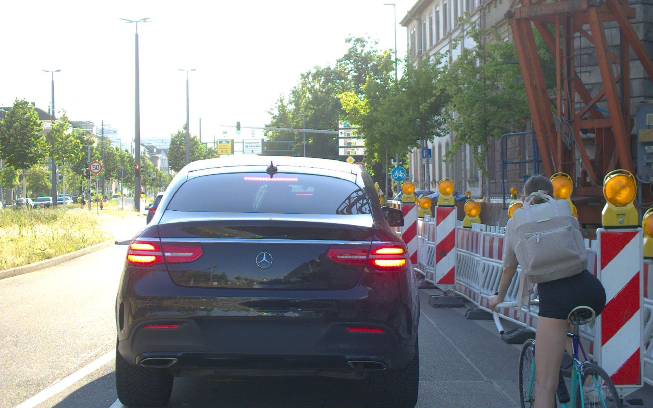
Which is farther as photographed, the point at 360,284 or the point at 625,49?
the point at 625,49

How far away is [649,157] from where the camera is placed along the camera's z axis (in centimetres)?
1510

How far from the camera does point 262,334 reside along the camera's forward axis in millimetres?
6944

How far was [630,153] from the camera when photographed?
15.1 meters

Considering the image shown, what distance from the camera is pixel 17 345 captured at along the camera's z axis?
36.0 ft

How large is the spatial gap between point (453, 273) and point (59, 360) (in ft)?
21.4

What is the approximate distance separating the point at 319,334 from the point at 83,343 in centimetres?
476

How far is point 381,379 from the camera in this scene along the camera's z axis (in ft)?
25.0

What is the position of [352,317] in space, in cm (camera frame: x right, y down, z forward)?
(17, 70, 698)

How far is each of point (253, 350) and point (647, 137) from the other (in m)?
9.48

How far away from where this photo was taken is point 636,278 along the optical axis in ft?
24.4

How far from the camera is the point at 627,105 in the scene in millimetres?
14873

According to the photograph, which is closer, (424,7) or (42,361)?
(42,361)

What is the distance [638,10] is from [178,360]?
12.1 meters

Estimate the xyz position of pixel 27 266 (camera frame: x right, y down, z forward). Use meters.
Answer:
(-5.22, 1.15, 20.46)

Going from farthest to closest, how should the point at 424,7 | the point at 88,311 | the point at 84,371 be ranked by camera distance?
the point at 424,7
the point at 88,311
the point at 84,371

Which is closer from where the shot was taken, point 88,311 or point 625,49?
point 88,311

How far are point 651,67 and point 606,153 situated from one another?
1.99 meters

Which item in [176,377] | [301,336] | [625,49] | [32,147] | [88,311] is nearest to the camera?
[301,336]

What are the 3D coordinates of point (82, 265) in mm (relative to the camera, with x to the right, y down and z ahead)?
(-4639, 1250, 22351)

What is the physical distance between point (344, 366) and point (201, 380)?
53.5 inches

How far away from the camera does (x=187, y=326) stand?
710 centimetres

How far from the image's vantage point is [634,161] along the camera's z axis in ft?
49.7
